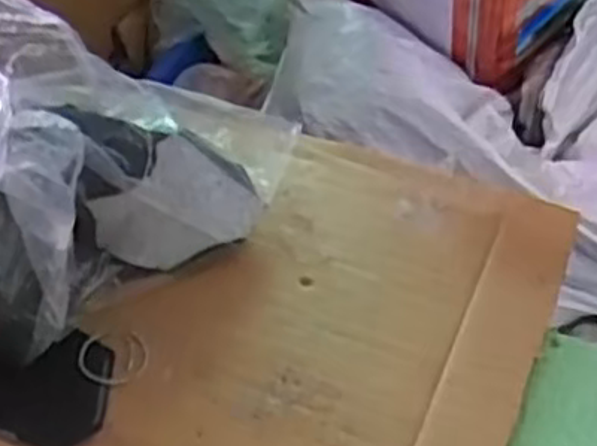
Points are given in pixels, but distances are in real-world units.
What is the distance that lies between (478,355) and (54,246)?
1.012 feet

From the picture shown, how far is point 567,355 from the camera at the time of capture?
0.685 m

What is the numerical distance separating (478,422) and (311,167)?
0.900 feet

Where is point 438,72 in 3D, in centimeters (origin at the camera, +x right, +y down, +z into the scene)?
(13.8, -14.9, 93.5)

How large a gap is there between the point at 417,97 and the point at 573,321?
30.0 centimetres

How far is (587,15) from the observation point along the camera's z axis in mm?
988

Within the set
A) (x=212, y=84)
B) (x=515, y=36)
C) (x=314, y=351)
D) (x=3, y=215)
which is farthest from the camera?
(x=212, y=84)

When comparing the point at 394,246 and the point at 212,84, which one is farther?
the point at 212,84

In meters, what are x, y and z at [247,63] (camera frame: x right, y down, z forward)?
(-0.071, -0.219, 1.287)

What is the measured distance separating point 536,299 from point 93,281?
0.333 metres

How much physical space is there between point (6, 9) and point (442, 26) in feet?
1.492

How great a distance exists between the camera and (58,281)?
1.973ft

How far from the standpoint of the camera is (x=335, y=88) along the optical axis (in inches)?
37.89

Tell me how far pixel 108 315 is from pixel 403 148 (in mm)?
372

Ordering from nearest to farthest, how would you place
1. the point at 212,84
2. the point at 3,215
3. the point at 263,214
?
the point at 3,215 → the point at 263,214 → the point at 212,84

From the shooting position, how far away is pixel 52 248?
23.43 inches

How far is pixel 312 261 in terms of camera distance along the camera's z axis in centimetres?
73.1

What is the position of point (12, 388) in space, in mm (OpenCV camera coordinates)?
(-198, 115, 646)

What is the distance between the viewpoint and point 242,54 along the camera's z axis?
4.196ft

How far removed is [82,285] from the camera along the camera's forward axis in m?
0.690

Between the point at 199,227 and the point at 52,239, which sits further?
the point at 199,227

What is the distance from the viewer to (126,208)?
2.207 ft

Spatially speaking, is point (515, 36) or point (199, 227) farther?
point (515, 36)
